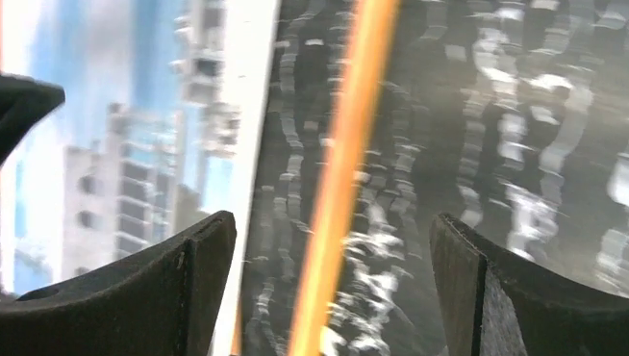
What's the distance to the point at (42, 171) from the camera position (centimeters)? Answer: 44.2 centimeters
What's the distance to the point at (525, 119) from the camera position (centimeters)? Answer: 25.3 centimeters
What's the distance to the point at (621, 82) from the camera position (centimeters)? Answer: 22.8 centimeters
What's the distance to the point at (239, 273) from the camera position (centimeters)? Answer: 36.1 centimeters
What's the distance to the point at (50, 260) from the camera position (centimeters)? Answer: 45.7 centimeters
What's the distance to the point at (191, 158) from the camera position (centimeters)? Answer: 36.1 centimeters
